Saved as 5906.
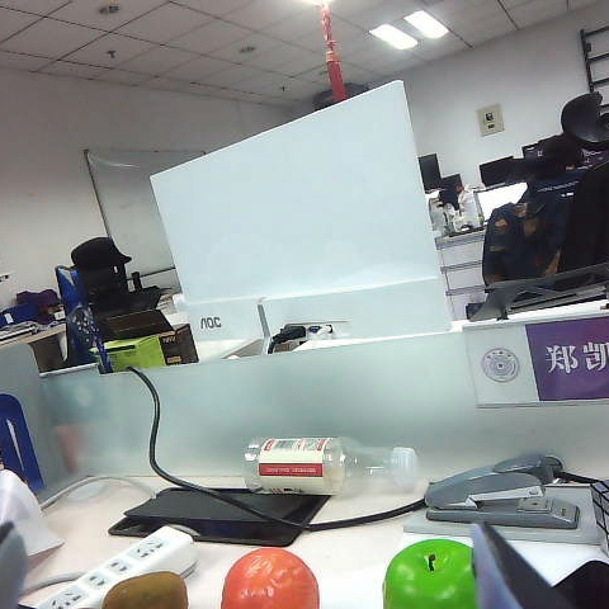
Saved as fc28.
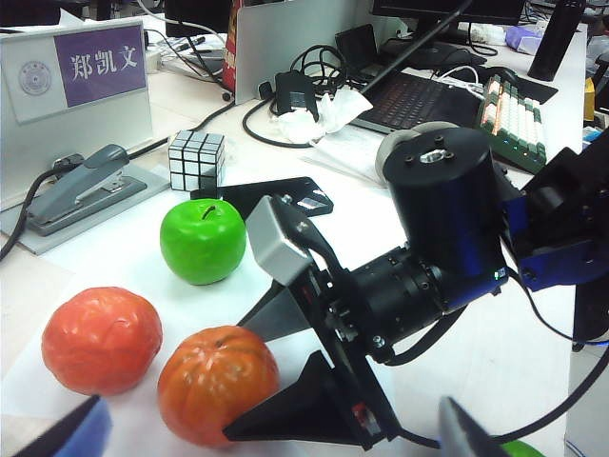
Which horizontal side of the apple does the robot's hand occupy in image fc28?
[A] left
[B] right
B
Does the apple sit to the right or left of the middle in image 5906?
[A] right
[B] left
A
